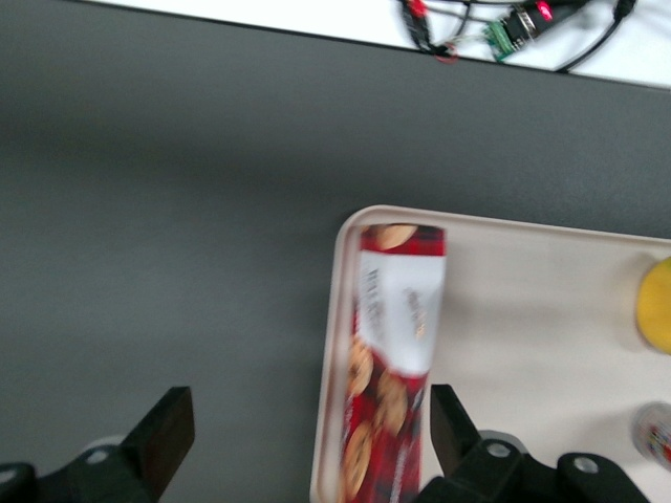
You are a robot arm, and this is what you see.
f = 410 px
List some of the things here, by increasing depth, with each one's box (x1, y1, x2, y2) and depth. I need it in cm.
1. red cookie package: [338, 224, 447, 503]; 25.3 cm
2. green circuit board: [483, 20, 516, 62]; 33.2 cm
3. white plastic tray: [310, 206, 671, 503]; 34.3 cm

